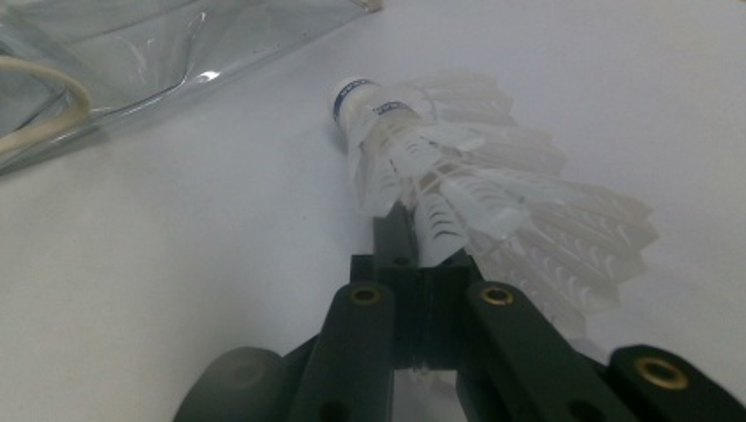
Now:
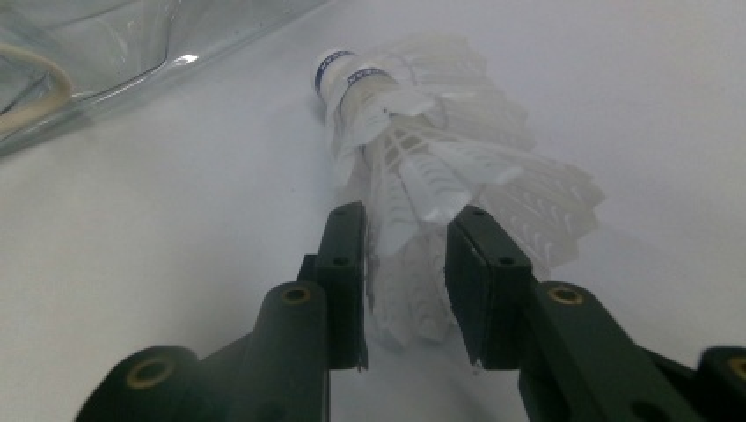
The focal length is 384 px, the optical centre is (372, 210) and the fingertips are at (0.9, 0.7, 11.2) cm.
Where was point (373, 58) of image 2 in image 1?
[397, 90]
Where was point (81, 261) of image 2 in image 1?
[91, 281]
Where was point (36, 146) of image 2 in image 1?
[53, 160]
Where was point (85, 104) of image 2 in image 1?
[103, 120]
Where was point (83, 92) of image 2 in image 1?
[102, 107]
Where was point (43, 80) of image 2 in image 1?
[63, 94]
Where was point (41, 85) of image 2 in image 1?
[61, 99]
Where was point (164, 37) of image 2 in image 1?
[184, 55]
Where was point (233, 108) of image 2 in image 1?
[248, 129]
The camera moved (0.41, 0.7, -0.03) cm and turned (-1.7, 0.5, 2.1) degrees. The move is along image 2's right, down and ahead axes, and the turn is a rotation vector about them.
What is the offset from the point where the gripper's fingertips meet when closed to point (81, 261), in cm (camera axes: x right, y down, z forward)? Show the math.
Same point in image 1: (91, 281)
Lens distortion: small
Corrected for the turn = (91, 281) rotated by (1.7, -0.5, -2.1) degrees = (90, 280)
Disparity in y = 280 - 261 = 19 px
Pixels from centre = 280 - 210 = 70 px
Depth = (focal length * move down - pixels from centre * move ahead) / disparity = (384 * 0.7 - 70 * (-0.03)) / 19 = (268.8 - (-2.1)) / 19 = 270.9 / 19 = 14.3 cm
Right of the camera ≈ -11.0 cm
Down from the camera ≈ 1.9 cm
From the fingertips = (right, down, depth) - fingertips = (-11.0, 1.9, 14.3) - (0.9, 0.7, 11.2) = (-11.9, 1.2, 3.1) cm
Between the fingers? no
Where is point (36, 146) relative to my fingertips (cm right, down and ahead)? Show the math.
Same point in image 1: (53, 160)
Lens distortion: small
Corrected for the turn = (53, 160) rotated by (1.7, -0.5, -2.1) degrees = (44, 160)
Disparity in y = 160 - 146 = 14 px
Pixels from centre = 160 - 210 = -50 px
Depth = (focal length * move down - pixels from centre * move ahead) / disparity = (384 * 0.7 - (-50) * (-0.03)) / 14 = (268.8 - 1.5) / 14 = 267.3 / 14 = 19.1 cm
Right of the camera ≈ -16.9 cm
Down from the camera ≈ -3.2 cm
From the fingertips = (right, down, depth) - fingertips = (-16.9, -3.2, 19.1) - (0.9, 0.7, 11.2) = (-17.8, -3.9, 7.9) cm
Between the fingers? no
